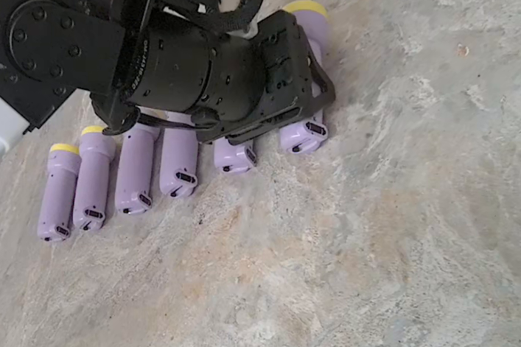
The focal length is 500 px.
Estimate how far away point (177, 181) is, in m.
0.49
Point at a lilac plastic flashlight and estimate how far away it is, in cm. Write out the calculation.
Location: (55, 217)
Endpoints: (52, 242), (65, 143)
Span in the image = √((65 - 52)² + (242 - 143)²) = 100 px
Actual span ≈ 12.1 cm
Distance from the camera = focal length × actual span / span in the image = 500 × 12.1 / 100 = 60.5 cm
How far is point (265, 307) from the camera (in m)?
0.41
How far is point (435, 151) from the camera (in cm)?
35.5
